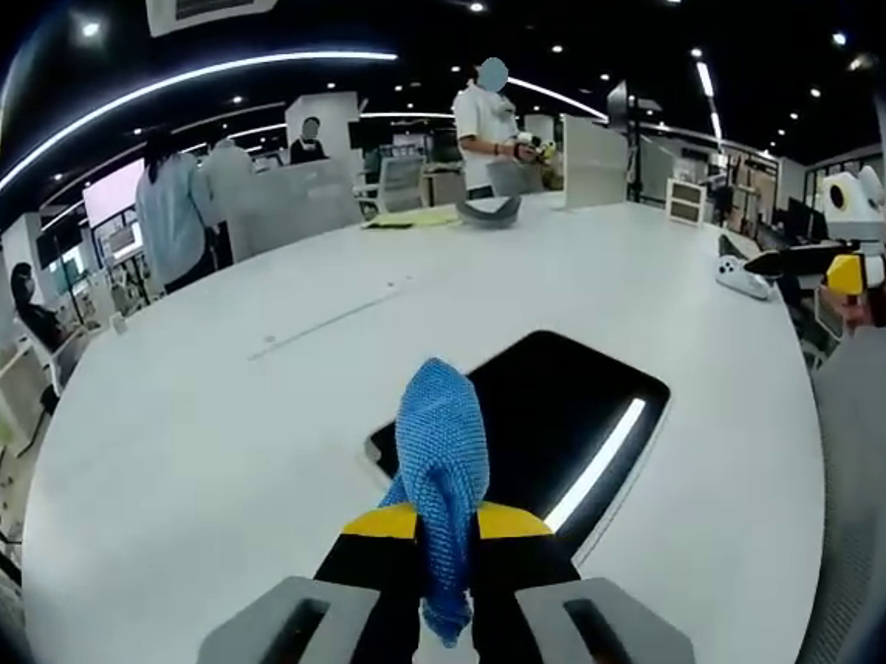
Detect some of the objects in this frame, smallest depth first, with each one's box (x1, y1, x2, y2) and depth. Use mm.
1. black tablet: [367, 331, 671, 549], 229 mm
2. white desk organizer: [666, 178, 706, 228], 959 mm
3. gray office chair: [488, 159, 544, 197], 1430 mm
4. gray office chair: [358, 156, 424, 214], 2487 mm
5. computer monitor: [349, 119, 393, 150], 3342 mm
6. computer monitor: [431, 127, 463, 163], 5216 mm

